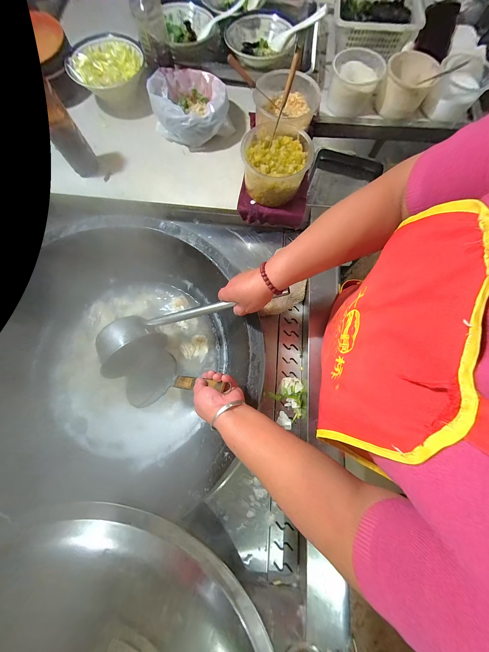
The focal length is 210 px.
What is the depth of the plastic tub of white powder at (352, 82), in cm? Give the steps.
Edges: (356, 47), (356, 117)
Physical size ~ 18.9 cm
Apparent size = 117 - 47 = 70 px
Depth = focal length * physical size / apparent size = 210 * 18.9 / 70 = 56.7 cm
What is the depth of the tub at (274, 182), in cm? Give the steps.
Edges: (271, 123), (271, 208)
Physical size ~ 19.6 cm
Apparent size = 208 - 123 = 85 px
Depth = focal length * physical size / apparent size = 210 * 19.6 / 85 = 48.4 cm
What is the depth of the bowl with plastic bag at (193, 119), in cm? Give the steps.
Edges: (150, 105), (229, 105)
Physical size ~ 19.9 cm
Apparent size = 229 - 150 = 79 px
Depth = focal length * physical size / apparent size = 210 * 19.9 / 79 = 52.9 cm
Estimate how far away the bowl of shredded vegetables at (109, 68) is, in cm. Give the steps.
Edges: (64, 67), (143, 67)
Physical size ~ 20.7 cm
Apparent size = 143 - 64 = 79 px
Depth = focal length * physical size / apparent size = 210 * 20.7 / 79 = 55.0 cm
